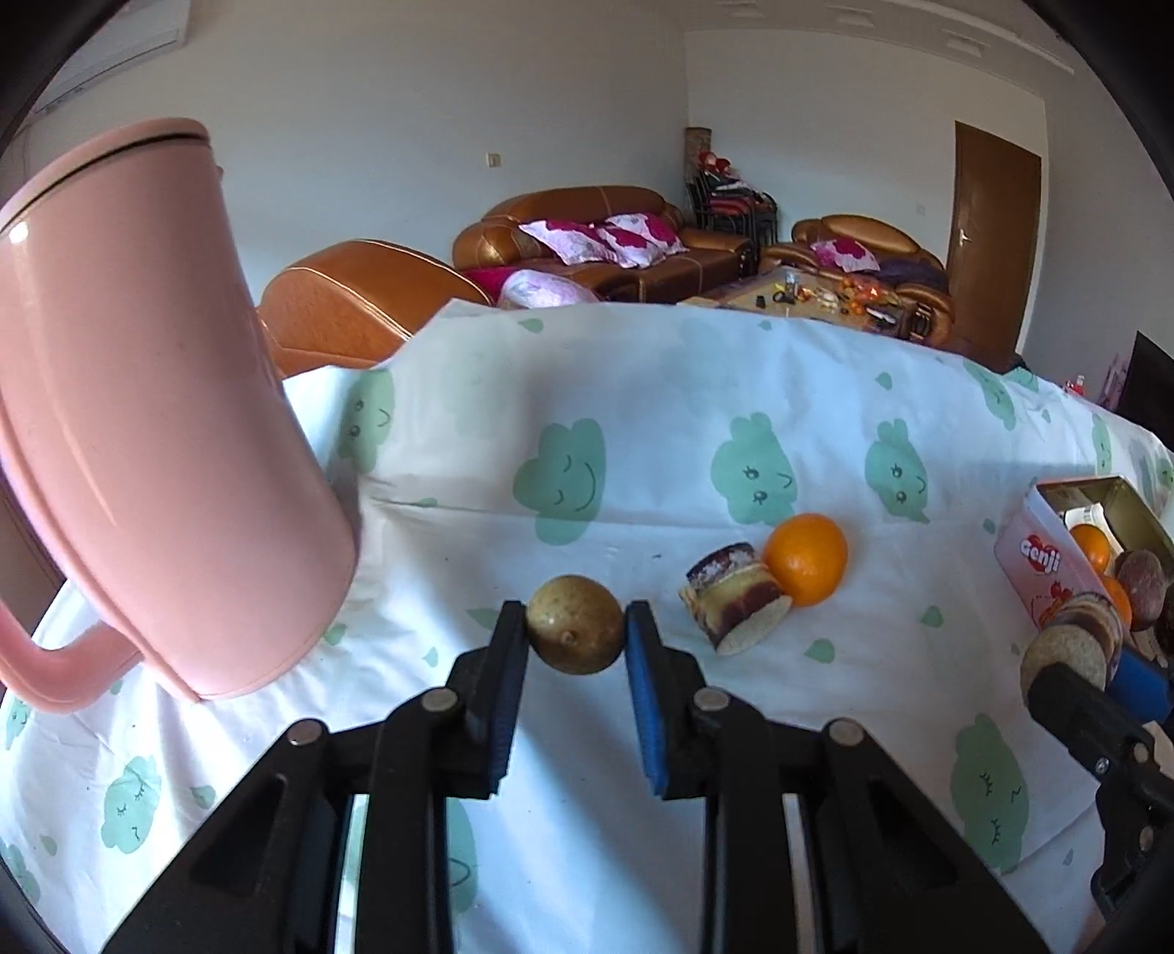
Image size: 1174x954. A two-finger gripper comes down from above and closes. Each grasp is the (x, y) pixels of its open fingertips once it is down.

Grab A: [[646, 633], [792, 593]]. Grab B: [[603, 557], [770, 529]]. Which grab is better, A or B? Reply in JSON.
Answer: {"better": "A", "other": "misses"}

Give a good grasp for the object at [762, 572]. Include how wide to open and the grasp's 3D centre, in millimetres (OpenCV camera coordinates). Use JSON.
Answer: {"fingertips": [[687, 562], [772, 674]], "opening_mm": 58, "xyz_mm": [56, 42, 155]}

